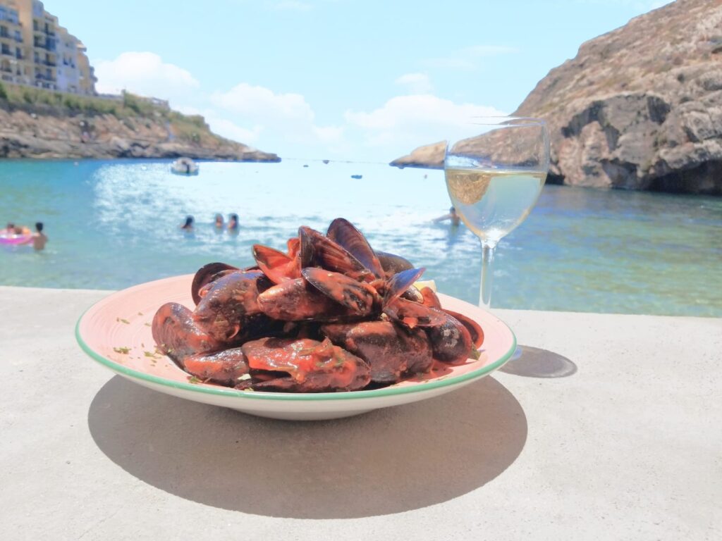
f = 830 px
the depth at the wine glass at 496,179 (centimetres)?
Roughly 63.9 centimetres.
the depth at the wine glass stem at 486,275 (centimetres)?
Roughly 65.0 centimetres.
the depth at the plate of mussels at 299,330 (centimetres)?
Roughly 50.0 centimetres.
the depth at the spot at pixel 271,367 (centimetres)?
Roughly 45.2 centimetres.
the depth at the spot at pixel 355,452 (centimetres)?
Roughly 48.3 centimetres.
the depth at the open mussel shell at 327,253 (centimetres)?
Roughly 52.7 centimetres.
